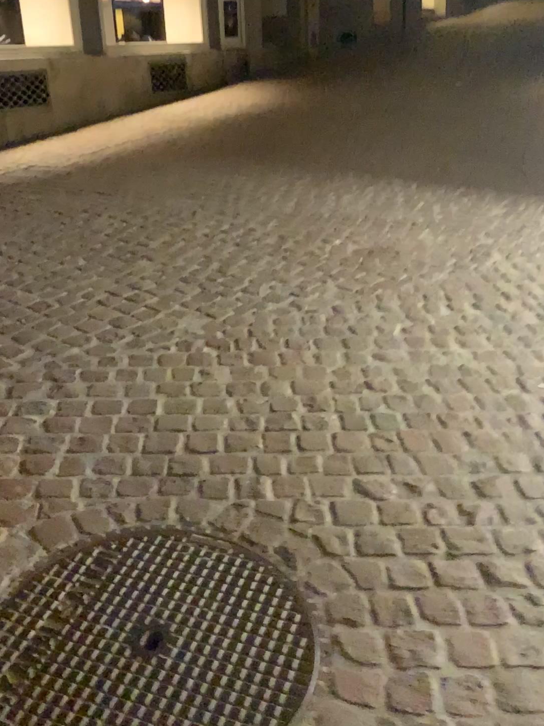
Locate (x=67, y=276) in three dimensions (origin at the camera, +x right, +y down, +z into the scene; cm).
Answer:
(-89, -38, 345)

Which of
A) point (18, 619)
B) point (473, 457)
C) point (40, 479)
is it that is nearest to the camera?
point (18, 619)

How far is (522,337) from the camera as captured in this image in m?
2.98

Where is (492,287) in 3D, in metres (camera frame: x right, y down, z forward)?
(0.93, -0.32, 3.42)

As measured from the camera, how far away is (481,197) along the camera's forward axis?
467 centimetres

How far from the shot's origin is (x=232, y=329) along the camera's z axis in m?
2.97

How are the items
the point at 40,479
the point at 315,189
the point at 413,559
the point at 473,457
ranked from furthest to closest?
the point at 315,189 → the point at 473,457 → the point at 40,479 → the point at 413,559

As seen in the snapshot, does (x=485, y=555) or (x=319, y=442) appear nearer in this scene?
(x=485, y=555)

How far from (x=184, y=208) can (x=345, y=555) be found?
2.86m

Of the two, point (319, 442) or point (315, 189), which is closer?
point (319, 442)

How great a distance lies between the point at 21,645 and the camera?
5.37 feet

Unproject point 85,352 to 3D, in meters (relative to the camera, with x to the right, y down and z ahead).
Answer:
(-0.65, -0.04, 2.78)

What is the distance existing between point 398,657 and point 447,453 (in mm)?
767

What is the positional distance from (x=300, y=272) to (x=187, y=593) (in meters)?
1.97

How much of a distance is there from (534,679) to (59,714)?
914 mm

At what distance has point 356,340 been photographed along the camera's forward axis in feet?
9.55

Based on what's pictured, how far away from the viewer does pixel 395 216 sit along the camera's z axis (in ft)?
14.2

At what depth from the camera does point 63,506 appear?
2029 millimetres

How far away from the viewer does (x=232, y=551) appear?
1.92 m

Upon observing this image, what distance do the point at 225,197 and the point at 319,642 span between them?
3306mm

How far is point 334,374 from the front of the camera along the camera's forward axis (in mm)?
2677

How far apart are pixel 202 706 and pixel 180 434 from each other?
928 millimetres
